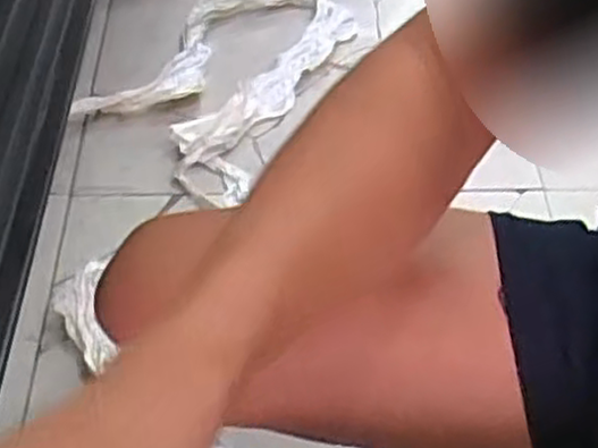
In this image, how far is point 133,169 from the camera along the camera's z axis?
1.079 metres

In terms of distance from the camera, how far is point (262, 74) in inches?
47.03

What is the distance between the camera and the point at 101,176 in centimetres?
106.5

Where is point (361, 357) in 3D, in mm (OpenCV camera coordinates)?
(40, 86, 543)

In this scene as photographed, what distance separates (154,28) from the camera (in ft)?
4.170

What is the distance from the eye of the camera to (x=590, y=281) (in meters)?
0.562

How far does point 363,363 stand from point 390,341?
2.3cm

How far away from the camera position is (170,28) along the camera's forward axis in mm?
1279

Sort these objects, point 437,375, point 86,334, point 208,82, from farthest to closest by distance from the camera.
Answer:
point 208,82 > point 86,334 > point 437,375

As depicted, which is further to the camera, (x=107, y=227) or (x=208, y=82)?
(x=208, y=82)

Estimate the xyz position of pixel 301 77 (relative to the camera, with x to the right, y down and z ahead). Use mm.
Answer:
(3, -207, 1188)

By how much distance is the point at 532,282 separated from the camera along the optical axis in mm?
611

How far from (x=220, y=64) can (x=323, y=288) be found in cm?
87.4

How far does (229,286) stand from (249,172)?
766 mm

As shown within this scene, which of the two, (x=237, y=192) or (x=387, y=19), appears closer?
(x=237, y=192)

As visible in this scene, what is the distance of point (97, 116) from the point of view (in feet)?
3.675

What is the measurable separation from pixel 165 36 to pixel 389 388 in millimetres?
854

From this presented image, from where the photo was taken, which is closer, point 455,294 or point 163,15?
point 455,294

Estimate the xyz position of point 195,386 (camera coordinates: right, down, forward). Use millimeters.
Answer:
(-37, 58, 302)

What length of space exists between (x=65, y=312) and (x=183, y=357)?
0.623 metres

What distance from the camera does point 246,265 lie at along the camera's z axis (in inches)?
13.33

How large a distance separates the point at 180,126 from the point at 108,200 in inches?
5.26

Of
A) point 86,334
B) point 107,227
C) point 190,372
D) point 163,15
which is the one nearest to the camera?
point 190,372
